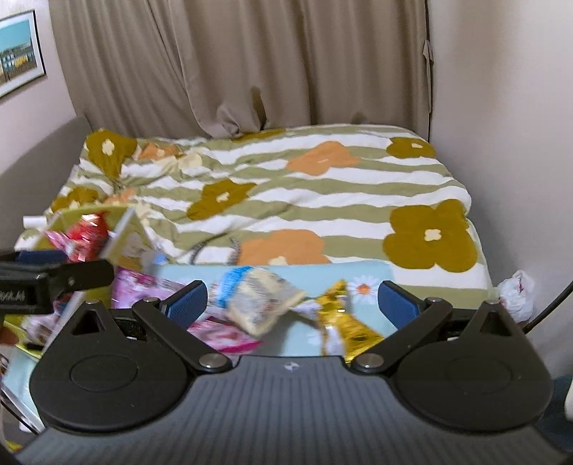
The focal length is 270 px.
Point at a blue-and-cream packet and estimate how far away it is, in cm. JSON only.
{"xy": [254, 297], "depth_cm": 30.1}
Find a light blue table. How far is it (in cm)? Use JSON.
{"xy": [372, 275], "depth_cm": 38.5}
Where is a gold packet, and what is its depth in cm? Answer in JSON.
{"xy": [344, 322], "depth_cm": 28.2}
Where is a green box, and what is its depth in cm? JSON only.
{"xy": [124, 236], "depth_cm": 36.8}
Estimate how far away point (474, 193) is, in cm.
87.8
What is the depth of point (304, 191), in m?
0.872
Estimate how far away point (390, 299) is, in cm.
11.4
